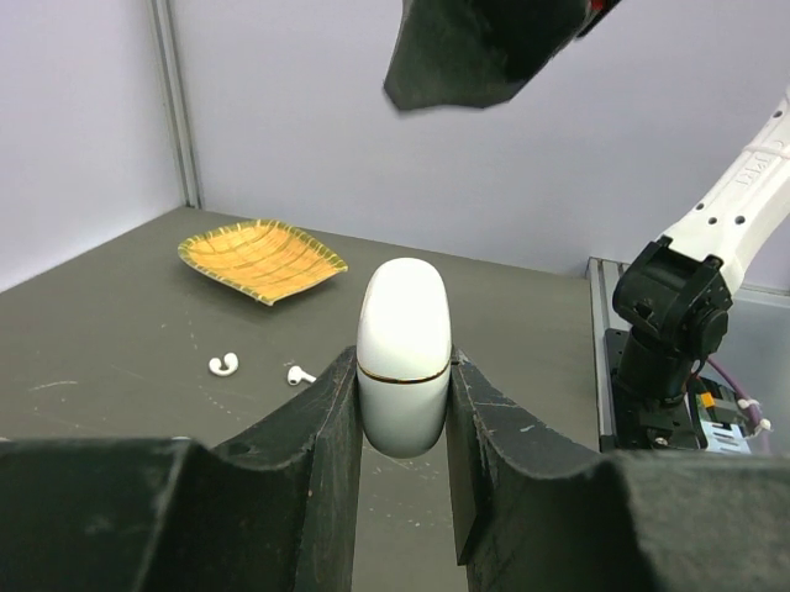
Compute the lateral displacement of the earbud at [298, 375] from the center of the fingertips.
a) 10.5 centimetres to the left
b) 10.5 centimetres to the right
a
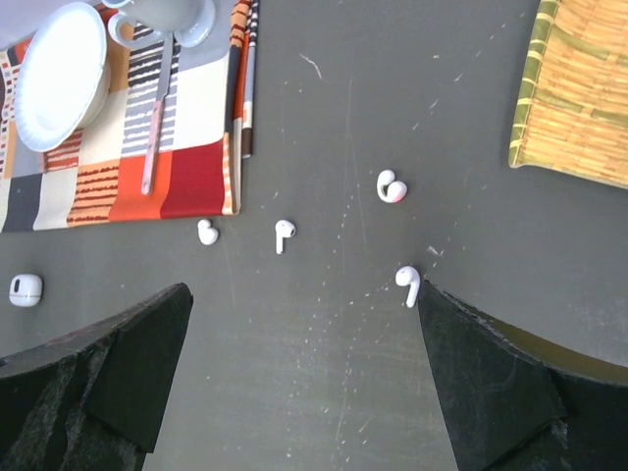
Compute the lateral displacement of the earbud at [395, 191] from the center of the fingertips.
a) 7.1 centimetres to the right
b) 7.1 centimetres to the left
a
